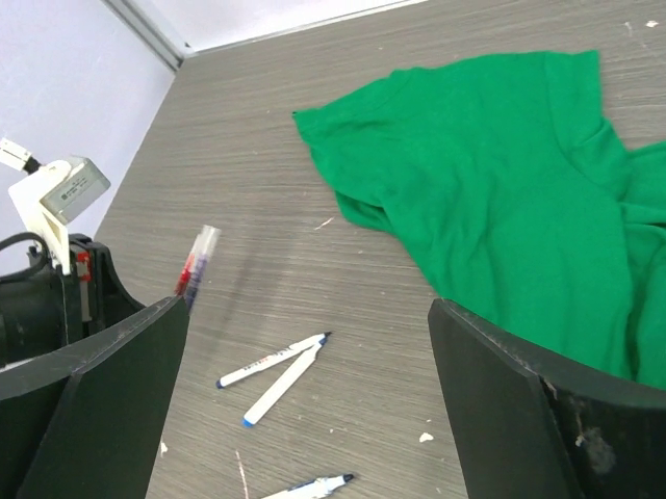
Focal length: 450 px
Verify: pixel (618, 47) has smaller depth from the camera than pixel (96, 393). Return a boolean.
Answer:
False
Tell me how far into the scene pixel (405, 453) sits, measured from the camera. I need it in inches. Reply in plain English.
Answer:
It's roughly 13.8 in from the lens.
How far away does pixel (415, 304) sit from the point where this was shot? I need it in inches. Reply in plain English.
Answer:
It's 15.9 in away.
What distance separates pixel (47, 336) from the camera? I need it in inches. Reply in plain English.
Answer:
Somewhere near 11.0 in.
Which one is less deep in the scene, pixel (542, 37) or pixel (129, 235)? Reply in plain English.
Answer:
Pixel (542, 37) is nearer.
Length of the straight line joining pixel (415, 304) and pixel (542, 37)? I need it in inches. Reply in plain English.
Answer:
Looks like 12.1 in.
